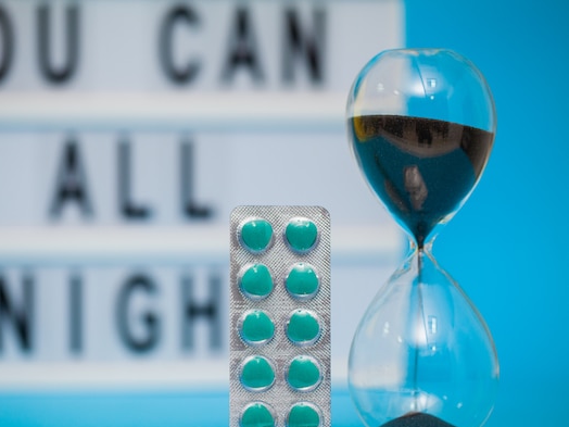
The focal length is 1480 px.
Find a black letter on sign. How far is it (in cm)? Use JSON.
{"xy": [189, 184], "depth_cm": 89.5}
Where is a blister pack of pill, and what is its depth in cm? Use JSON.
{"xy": [279, 324], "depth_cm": 55.3}
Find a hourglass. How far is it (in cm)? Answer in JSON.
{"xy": [422, 192], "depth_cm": 52.1}
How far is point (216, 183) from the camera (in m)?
0.90
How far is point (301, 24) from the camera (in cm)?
89.7
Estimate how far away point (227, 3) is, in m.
0.89
